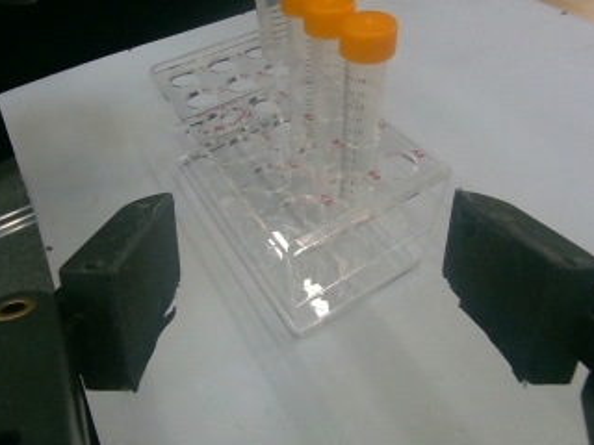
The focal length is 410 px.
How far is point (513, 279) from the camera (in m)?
0.080
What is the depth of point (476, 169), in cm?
26.4
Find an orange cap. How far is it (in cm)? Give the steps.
Pixel: (370, 28)
Endpoints: (340, 38), (396, 38)
Span in the image = 396 - 340 = 56 px
True span ~ 2.0 cm
Distance = focal length * true span / span in the image = 410 * 2.0 / 56 = 14.6 cm
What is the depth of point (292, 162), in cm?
17.9
